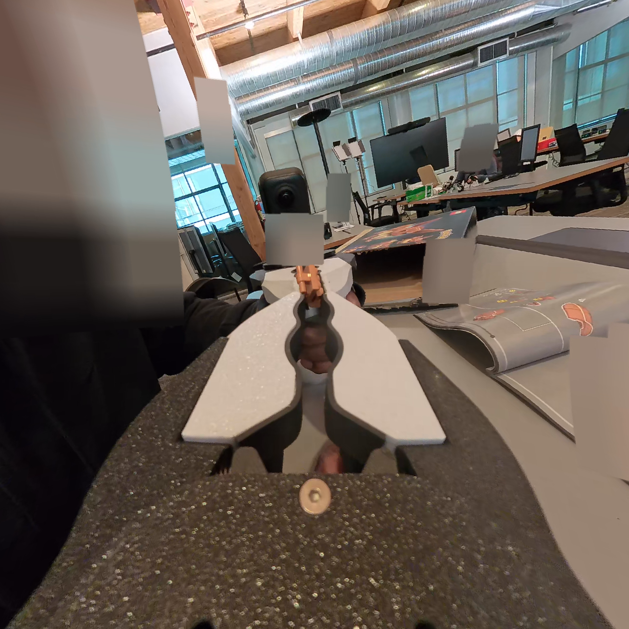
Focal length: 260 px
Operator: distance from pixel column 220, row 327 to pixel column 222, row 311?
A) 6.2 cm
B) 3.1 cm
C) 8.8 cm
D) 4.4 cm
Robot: B
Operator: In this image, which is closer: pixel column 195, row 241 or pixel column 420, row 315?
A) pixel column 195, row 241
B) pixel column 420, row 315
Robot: B
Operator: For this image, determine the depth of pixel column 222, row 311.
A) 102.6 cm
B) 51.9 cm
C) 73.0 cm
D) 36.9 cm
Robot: D
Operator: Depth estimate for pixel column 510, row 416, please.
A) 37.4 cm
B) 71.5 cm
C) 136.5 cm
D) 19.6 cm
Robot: D
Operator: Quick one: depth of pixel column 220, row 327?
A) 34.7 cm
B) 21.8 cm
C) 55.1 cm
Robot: A
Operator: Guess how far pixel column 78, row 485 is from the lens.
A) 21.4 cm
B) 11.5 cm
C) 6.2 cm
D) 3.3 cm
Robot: A
